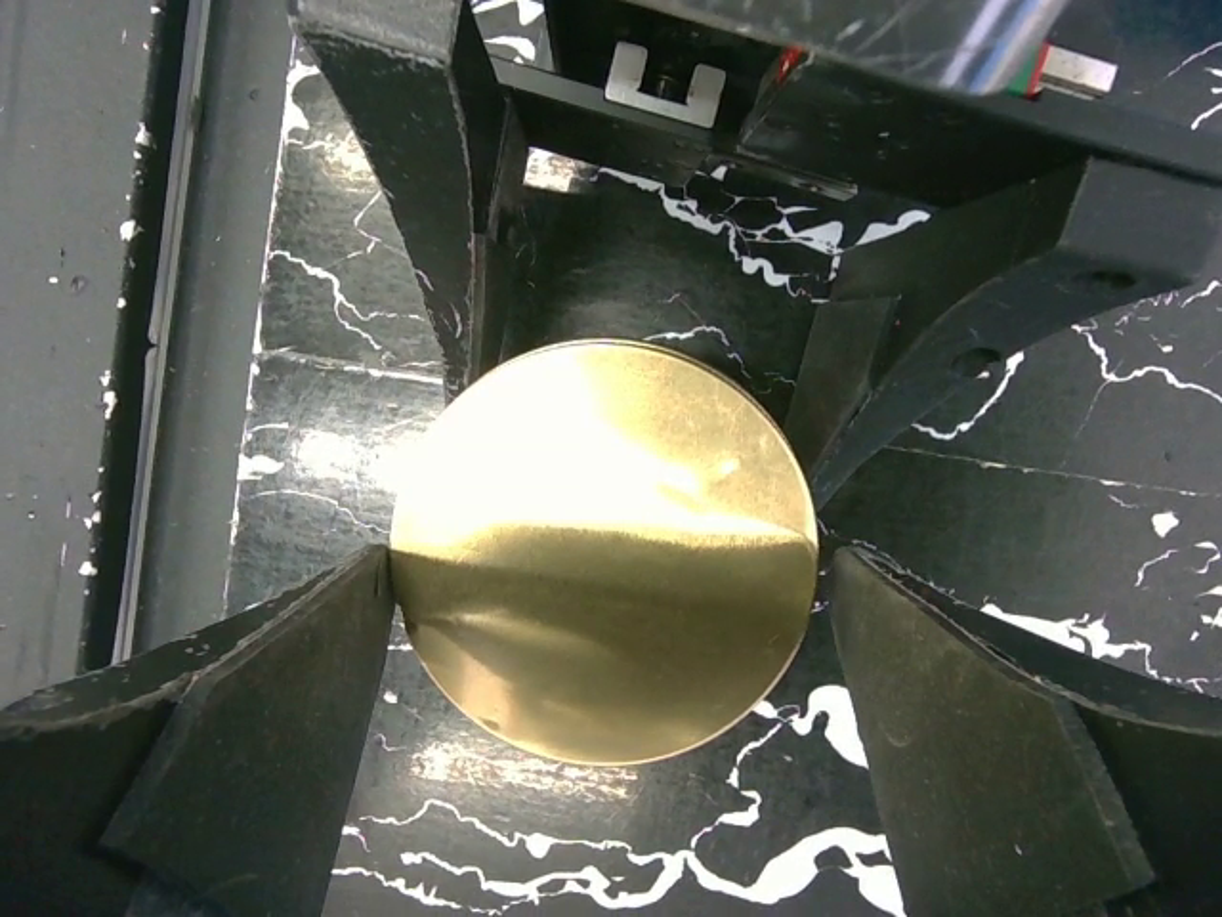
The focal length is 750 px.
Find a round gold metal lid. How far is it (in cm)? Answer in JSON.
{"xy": [604, 549], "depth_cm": 13.8}
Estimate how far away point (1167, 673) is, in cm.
19.9
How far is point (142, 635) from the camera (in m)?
0.229
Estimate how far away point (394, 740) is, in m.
0.216
